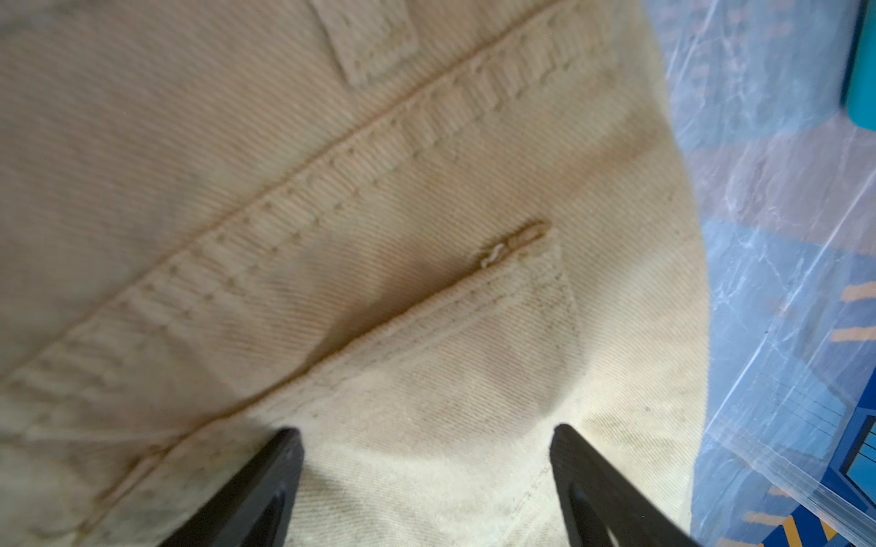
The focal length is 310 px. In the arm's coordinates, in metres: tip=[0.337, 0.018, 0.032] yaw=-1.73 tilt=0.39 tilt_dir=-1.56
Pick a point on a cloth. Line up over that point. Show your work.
Cloth: pixel (238, 206)
Spot straight below the gripper: (422, 426)
Offset right in the image ≈ -0.039 m
Offset up in the image ≈ 0.069 m
Image right, in the arm's axes = (cos(yaw), sin(yaw)) = (cos(-1.73), sin(-1.73)) = (-0.159, -0.987)
Image up, in the arm's axes = (-sin(yaw), cos(yaw)) = (0.987, -0.159)
Move = offset right × image right + offset up × image up = -0.039 × (-0.159, -0.987) + 0.069 × (0.987, -0.159) = (0.074, 0.028) m
Goal = tip + move = (0.337, 0.018) + (0.074, 0.028) = (0.411, 0.046) m
Distance to move = √(0.074² + 0.028²) = 0.079 m
Lined up already (within 0.02 m)? 0.079 ≥ 0.02, so no
